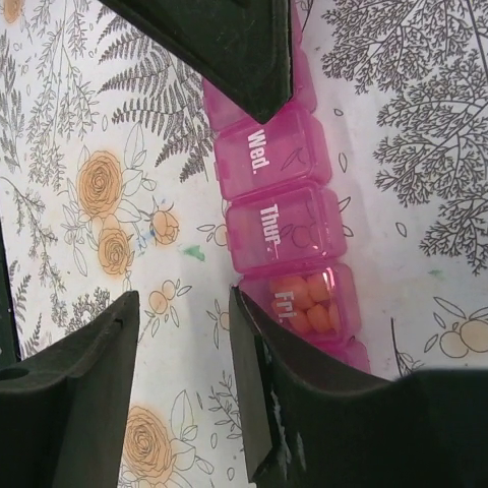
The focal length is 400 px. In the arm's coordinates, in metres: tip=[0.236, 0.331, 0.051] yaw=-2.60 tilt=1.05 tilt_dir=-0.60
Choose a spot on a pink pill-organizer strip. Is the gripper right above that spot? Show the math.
Pink pill-organizer strip: at (286, 239)
Where the gripper would land: (234, 293)
Error right in the picture ≈ 0.034 m
Error up in the picture ≈ 0.022 m
Picture right, in the arm's axes = (cos(yaw), sin(yaw)) = (cos(-2.60), sin(-2.60)) = (-0.857, -0.516)
Picture up, in the arm's axes = (-sin(yaw), cos(yaw)) = (0.516, -0.857)
Move = error right * picture right + error up * picture up = 0.034 * (-0.857, -0.516) + 0.022 * (0.516, -0.857) = (-0.018, -0.036) m
New position = tip + move = (0.236, 0.331) + (-0.018, -0.036) = (0.218, 0.295) m
Distance to move = sqrt((-0.018)^2 + (-0.036)^2) = 0.040 m
Lined up (within 0.02 m)? 0.040 >= 0.02, so no
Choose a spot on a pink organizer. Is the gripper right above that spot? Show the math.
Pink organizer: at (259, 157)
Where the gripper would land: (234, 293)
Error right in the picture ≈ 0.025 m
Error up in the picture ≈ 0.053 m
Picture right, in the arm's axes = (cos(yaw), sin(yaw)) = (cos(-2.60), sin(-2.60)) = (-0.857, -0.516)
Picture up, in the arm's axes = (-sin(yaw), cos(yaw)) = (0.516, -0.857)
Move = error right * picture right + error up * picture up = 0.025 * (-0.857, -0.516) + 0.053 * (0.516, -0.857) = (0.006, -0.058) m
New position = tip + move = (0.236, 0.331) + (0.006, -0.058) = (0.242, 0.273) m
Distance to move = sqrt(0.006^2 + (-0.058)^2) = 0.058 m
Lined up (within 0.02 m)? 0.058 >= 0.02, so no
